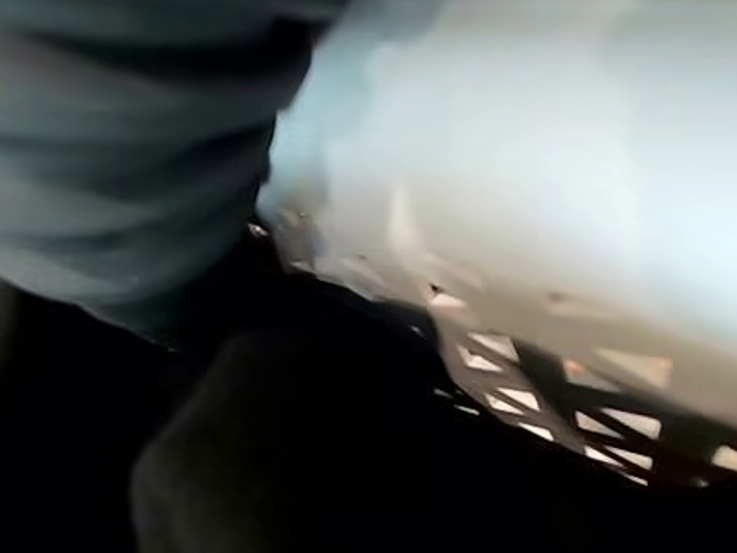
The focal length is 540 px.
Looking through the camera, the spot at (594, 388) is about 0.111 m away.
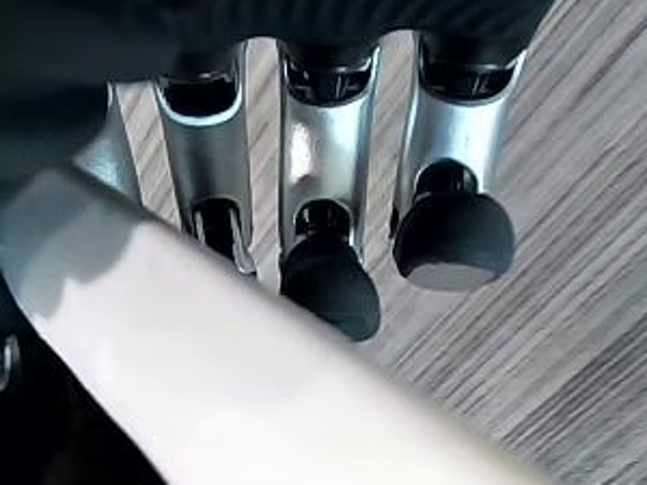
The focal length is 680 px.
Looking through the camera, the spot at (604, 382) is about 0.668 m away.
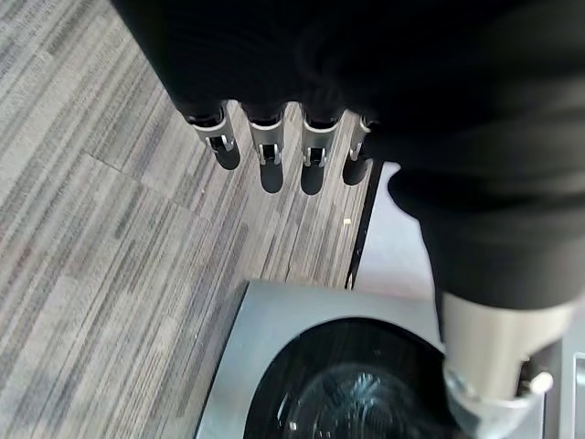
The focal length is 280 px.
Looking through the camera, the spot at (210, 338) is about 0.700 m away.
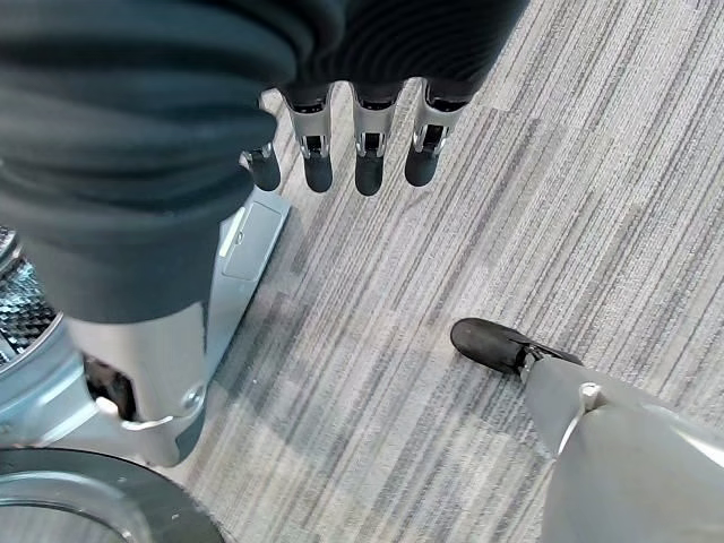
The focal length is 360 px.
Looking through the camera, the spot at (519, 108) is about 0.570 m away.
